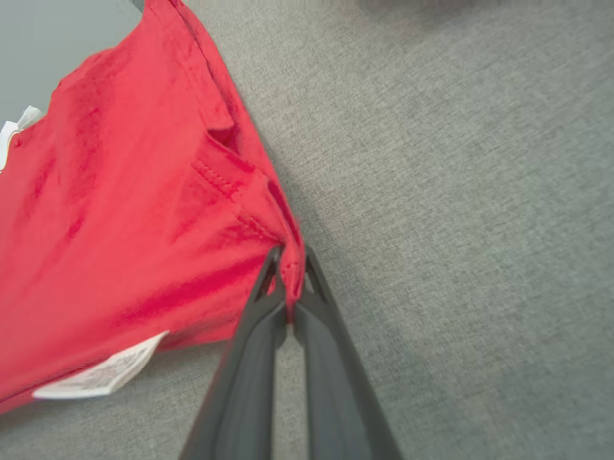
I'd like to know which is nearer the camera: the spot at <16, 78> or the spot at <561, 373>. The spot at <561, 373>
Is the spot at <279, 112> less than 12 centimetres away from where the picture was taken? No
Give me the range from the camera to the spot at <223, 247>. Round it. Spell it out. Fifteen centimetres
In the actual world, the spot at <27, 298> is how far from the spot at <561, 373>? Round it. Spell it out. Twenty-nine centimetres
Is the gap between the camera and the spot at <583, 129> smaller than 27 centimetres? Yes
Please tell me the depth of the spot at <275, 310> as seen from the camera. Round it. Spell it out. Eight centimetres
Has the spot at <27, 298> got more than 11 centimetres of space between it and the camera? Yes
